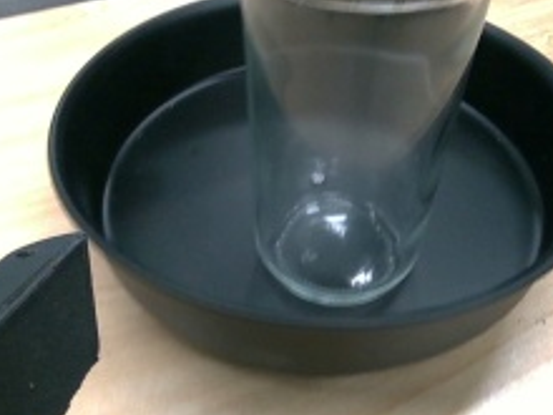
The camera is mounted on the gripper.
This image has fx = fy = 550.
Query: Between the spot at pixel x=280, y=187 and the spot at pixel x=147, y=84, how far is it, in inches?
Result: About 5.0 inches.
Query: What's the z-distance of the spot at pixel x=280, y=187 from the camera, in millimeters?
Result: About 161 millimeters.
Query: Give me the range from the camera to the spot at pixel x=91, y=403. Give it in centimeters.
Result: About 17.9 centimeters.
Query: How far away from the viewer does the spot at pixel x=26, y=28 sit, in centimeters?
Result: About 35.1 centimeters.
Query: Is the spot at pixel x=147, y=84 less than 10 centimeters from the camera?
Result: No.
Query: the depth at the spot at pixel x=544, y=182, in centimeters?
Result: About 22.5 centimeters.
